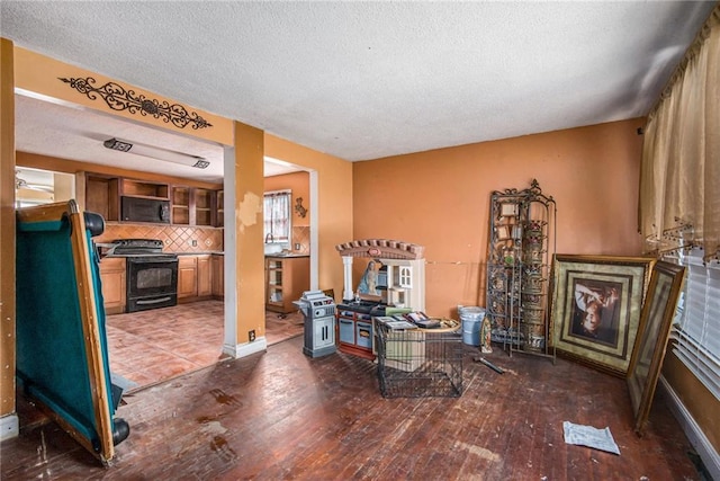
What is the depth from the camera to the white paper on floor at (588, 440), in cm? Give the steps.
Edge pixels: (563, 432), (617, 444)
Real size across the view ≈ 35.6 cm
Size in the image = √((617 − 563)² + (444 − 432)²) = 55 px
Focal length ≈ 330 px
Distance = focal length × real size / size in the image = 330 × 35.6 / 55 = 213.6 cm
